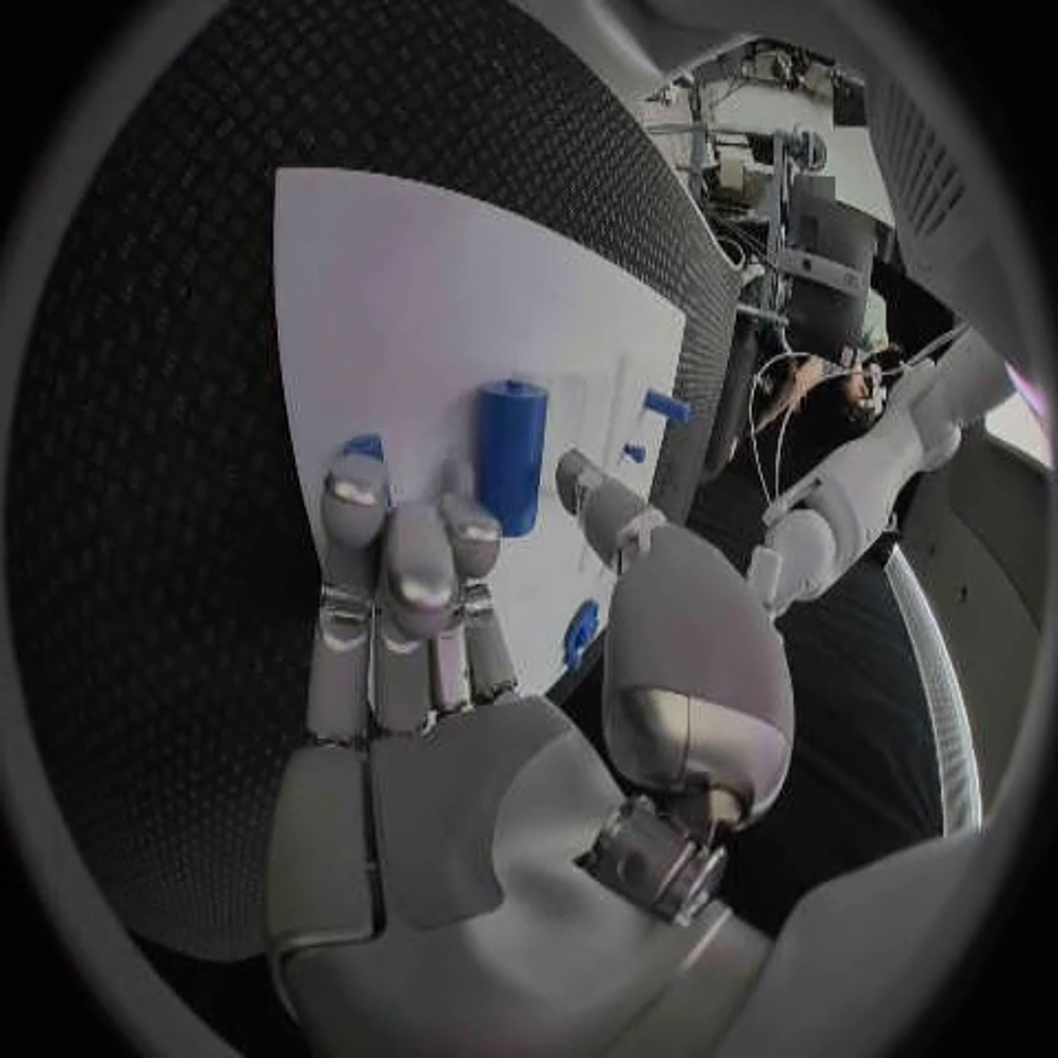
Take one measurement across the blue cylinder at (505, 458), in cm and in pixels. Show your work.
Physical size ≈ 3.1 cm
Endpoints: (476, 456), (541, 462)
Size in the image = sqrt((541 - 476)^2 + (462 - 456)^2) = 65 px
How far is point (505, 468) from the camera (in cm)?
13.3
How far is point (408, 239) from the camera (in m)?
0.089
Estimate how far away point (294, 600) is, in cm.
11.0
